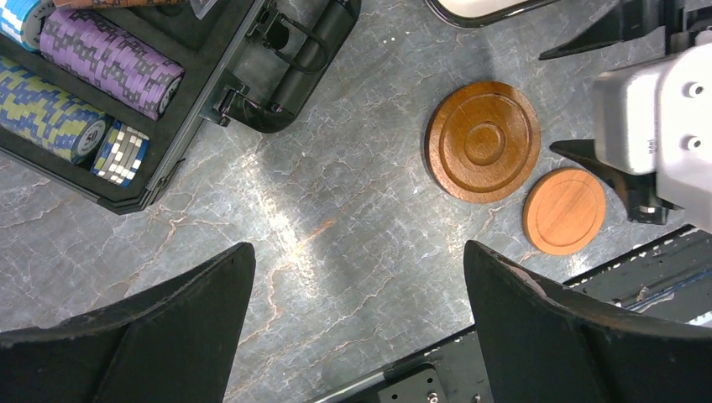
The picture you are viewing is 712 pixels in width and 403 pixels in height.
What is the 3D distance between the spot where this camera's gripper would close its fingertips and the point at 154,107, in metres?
0.166

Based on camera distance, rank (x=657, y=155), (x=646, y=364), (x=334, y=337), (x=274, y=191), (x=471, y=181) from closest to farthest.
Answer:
(x=646, y=364)
(x=657, y=155)
(x=274, y=191)
(x=471, y=181)
(x=334, y=337)

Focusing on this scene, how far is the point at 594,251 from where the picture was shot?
38.6 centimetres

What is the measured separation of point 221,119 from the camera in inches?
9.90

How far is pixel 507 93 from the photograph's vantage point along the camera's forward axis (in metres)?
0.319

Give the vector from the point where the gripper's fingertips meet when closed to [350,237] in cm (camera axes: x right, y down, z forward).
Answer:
(-0.8, 1.3, 18.6)

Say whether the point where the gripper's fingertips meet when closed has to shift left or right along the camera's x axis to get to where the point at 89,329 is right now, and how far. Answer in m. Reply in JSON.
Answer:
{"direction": "left", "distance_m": 0.046}

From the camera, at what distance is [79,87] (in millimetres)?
226

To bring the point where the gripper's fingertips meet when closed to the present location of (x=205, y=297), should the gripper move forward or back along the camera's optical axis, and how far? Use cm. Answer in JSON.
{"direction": "back", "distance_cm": 4.9}

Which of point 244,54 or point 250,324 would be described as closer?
point 244,54

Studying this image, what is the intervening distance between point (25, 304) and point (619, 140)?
0.427 metres

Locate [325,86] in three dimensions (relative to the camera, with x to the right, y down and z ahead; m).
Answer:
(-0.030, -0.097, 0.302)

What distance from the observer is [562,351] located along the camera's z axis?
0.075 metres

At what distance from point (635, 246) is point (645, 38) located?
213 millimetres

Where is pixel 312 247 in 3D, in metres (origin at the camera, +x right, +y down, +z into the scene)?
(-0.045, 0.041, 0.331)

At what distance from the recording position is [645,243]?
399 millimetres

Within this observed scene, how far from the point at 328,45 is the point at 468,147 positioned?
0.492 ft

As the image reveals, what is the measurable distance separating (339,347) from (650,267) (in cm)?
35.6

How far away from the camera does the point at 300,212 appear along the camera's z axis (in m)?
0.322

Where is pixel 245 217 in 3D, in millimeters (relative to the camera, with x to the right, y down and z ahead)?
(-101, 13, 314)

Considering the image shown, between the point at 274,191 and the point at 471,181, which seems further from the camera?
the point at 471,181

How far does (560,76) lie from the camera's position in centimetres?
33.5

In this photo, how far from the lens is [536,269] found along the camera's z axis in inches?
14.95

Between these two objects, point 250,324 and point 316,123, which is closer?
point 316,123

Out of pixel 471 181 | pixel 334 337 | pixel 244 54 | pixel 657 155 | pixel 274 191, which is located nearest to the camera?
pixel 657 155

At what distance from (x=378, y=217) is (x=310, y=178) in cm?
7.2
